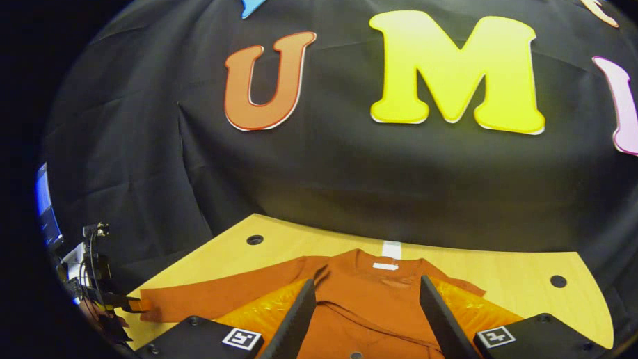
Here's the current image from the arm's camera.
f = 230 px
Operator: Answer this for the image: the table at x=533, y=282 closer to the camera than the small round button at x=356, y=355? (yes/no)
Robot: no
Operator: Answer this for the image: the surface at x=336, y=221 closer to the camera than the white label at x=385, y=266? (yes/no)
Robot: no
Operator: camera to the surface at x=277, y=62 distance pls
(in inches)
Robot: The camera is 20.2 inches from the surface at x=277, y=62.
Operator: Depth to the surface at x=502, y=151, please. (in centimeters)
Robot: I'd say 32.4 centimeters.
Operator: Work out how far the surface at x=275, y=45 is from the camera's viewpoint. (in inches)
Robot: Roughly 19.8 inches from the viewpoint.
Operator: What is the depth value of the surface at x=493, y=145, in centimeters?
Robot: 33.1 centimeters, roughly.
